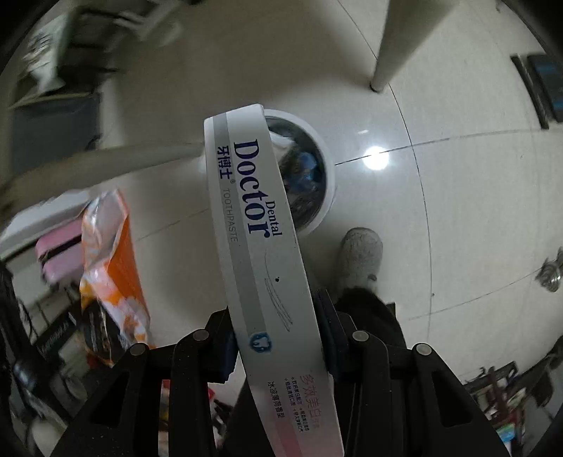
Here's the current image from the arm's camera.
the grey slipper at pixel [361, 260] vs point [240, 237] farther: The grey slipper at pixel [361, 260].
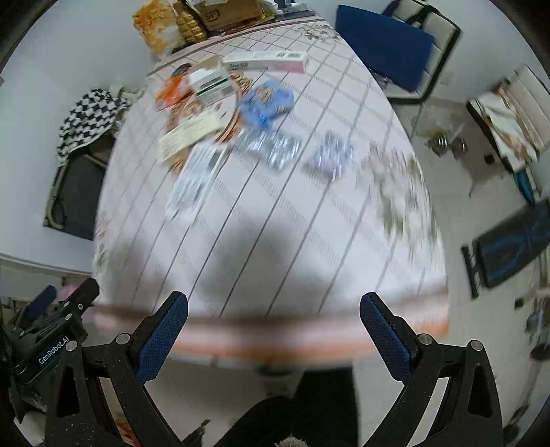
point [266, 155] vs point [127, 192] farther: Point [127, 192].
